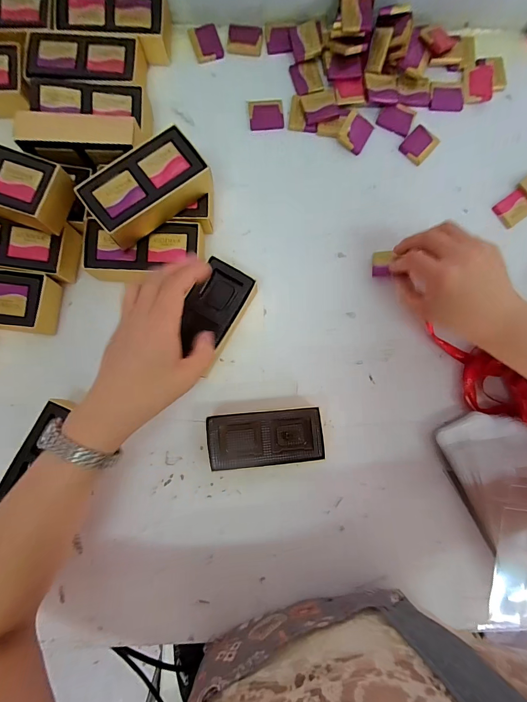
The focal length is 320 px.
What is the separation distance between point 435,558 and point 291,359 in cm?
26.3

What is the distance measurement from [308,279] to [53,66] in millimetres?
346

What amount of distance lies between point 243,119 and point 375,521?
1.576 feet

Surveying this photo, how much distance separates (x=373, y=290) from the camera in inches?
14.20

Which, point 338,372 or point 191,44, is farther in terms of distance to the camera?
point 191,44

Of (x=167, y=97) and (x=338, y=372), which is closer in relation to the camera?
(x=338, y=372)

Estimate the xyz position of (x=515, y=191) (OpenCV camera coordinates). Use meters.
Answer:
(0.299, -0.180, 0.383)

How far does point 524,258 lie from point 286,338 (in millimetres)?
295

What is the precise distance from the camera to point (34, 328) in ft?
1.108

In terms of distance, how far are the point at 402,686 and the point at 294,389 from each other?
248mm

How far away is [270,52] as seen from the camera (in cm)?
43.0

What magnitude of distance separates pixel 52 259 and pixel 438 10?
524 millimetres

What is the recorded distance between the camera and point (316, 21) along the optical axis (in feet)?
1.399

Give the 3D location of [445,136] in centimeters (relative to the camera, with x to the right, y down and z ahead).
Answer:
(21.9, -24.7, 40.1)

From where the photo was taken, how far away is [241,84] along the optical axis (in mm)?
424

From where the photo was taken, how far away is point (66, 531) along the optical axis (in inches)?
9.93

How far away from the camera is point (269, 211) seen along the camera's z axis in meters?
0.393

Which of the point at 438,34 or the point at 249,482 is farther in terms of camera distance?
the point at 438,34

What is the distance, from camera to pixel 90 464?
23.9 cm

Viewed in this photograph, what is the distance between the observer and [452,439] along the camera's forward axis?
300 mm

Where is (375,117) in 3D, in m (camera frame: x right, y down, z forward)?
(0.135, -0.265, 0.405)
